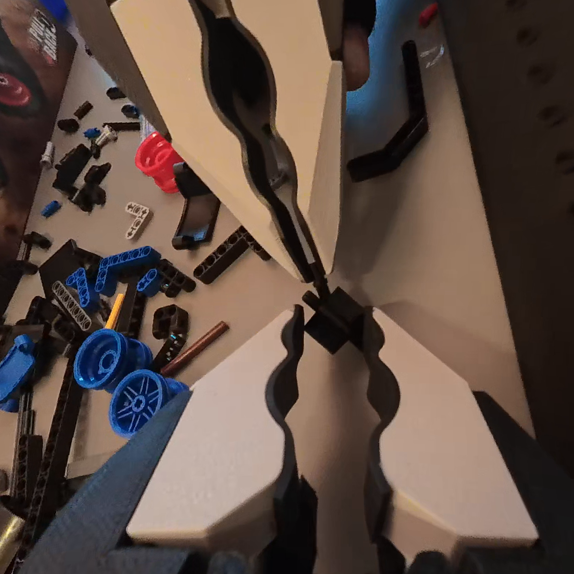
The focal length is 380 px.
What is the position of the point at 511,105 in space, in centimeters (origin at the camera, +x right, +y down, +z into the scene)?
(8.8, -6.7, 15.3)

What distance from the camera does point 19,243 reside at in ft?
1.065

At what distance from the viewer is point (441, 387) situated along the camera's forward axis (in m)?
0.088

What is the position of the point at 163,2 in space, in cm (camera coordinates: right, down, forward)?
(-3.5, -8.3, 14.1)

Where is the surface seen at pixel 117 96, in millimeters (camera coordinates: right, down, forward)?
(-128, -142, 354)

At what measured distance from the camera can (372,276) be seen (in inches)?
6.63

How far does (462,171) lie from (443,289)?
5.7cm

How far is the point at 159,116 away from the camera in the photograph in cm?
14.7

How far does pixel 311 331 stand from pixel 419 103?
0.125 metres

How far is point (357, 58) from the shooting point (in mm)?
154

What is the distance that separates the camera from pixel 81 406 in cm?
21.7

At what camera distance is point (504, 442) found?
70 mm

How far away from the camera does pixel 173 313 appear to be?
8.29 inches

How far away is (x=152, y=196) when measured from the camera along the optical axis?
0.274 m
